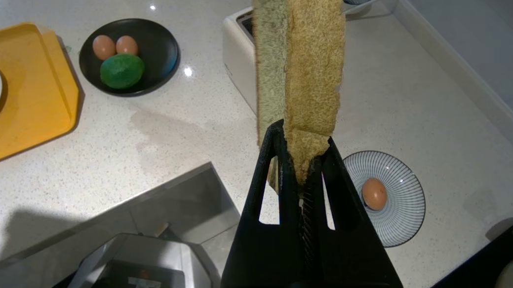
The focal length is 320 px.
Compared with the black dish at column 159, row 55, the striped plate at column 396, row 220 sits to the right in the photo.
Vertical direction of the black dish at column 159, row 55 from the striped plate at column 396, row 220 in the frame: up
